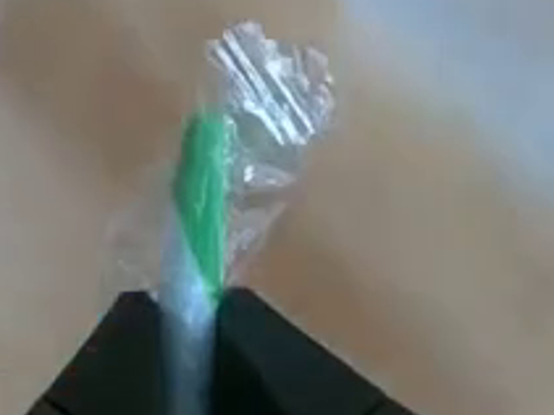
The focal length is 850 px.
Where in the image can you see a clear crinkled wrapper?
(198, 203)

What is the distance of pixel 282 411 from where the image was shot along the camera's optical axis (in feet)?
0.24

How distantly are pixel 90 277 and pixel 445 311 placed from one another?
0.287 feet

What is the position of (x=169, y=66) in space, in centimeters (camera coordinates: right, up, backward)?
(-2.8, 3.6, -21.4)

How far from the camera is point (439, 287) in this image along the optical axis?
0.22 meters

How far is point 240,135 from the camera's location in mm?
215

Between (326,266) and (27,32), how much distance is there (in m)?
0.10

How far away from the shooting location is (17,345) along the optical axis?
0.20m

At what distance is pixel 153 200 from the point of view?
21.2cm

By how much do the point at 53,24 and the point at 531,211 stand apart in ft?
0.42

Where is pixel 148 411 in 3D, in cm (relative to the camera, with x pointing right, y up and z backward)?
(-1.1, -1.7, -7.2)

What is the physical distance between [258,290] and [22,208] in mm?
62

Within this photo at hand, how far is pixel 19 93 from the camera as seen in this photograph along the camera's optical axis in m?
0.21

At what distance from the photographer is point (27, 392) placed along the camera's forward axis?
0.20 m

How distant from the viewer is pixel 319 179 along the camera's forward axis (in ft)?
0.72
